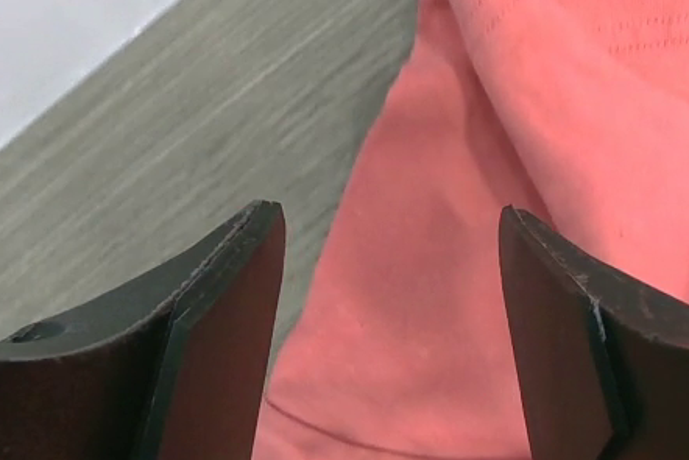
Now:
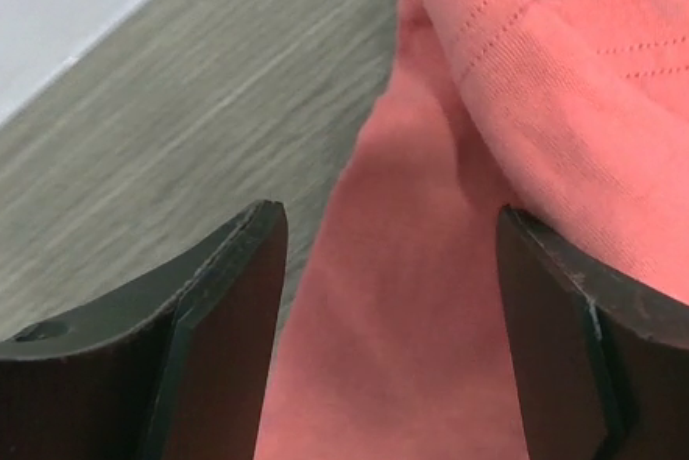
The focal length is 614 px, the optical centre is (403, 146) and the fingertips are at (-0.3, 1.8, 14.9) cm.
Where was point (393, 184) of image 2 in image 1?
[414, 136]
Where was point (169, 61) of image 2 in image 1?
[221, 34]
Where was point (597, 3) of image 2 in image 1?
out of view
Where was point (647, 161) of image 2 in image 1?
[620, 118]
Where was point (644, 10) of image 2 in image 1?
out of view
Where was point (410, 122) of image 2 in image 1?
[429, 85]
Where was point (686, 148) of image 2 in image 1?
[654, 109]
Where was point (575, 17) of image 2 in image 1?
[567, 0]
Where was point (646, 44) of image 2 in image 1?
[625, 23]
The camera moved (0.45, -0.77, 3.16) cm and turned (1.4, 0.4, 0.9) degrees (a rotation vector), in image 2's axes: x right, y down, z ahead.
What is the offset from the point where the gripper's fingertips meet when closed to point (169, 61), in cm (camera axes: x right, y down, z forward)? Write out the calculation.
In image 1: (221, 34)
Lens distortion: small
Without the rotation = (221, 34) rotated by (-1.4, -0.4, -0.9) degrees = (215, 52)
Parallax in x = 215 − 169 = 46 px
Pixels from centre = 215 − 403 = -188 px
Depth = (focal length × move right − pixels from centre × move ahead) / parallax = (614 × 0.45 − (-188) × 3.16) / 46 = (276.3 − (-594.08)) / 46 = 870.38 / 46 = 18.9 cm
Right of the camera = (x − centre x) × depth / focal length = (169 − 403) × 18.9 / 614 = -7.2 cm
Down from the camera = (y − centre y) × depth / focal length = (61 − 146) × 18.9 / 614 = -2.6 cm
Offset = (right, down, depth) − fingertips = (-7.2, -2.6, 18.9) − (-0.3, 1.8, 14.9) = (-6.9, -4.4, 4.0) cm
Between the fingers? no
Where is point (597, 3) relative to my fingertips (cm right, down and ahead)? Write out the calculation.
In image 1: out of view, so can't triangulate
Depth ≈ 14.8 cm
Right of the camera = (x − centre x) × depth / focal length = (597 − 403) × 14.8 / 614 = 4.7 cm
Down from the camera = (y − centre y) × depth / focal length = (3 − 146) × 14.8 / 614 = -3.4 cm
Offset = (right, down, depth) − fingertips = (4.7, -3.4, 14.8) − (-0.3, 1.8, 14.9) = (5.0, -5.2, -0.1) cm
Between the fingers? no
